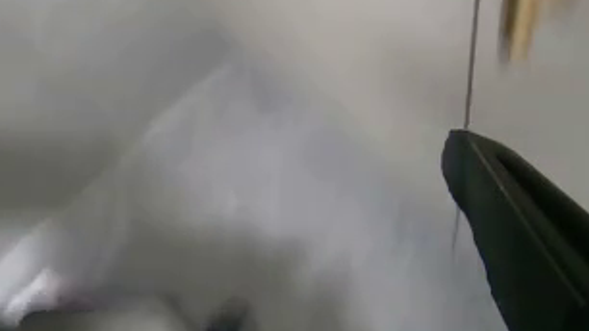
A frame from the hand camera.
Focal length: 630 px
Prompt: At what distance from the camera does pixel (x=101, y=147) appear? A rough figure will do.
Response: In this image, the depth of pixel (x=101, y=147) is roughly 87 centimeters.

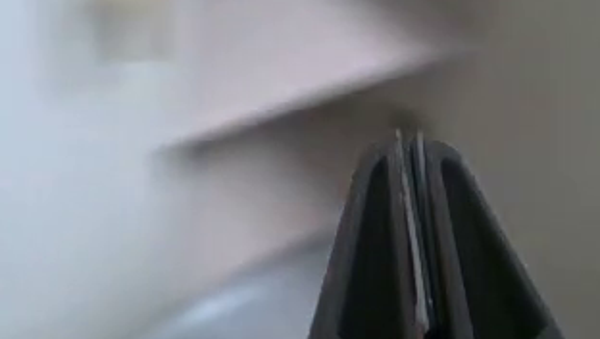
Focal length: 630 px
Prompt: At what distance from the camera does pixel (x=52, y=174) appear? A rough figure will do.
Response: In this image, the depth of pixel (x=52, y=174) is roughly 45 centimeters.

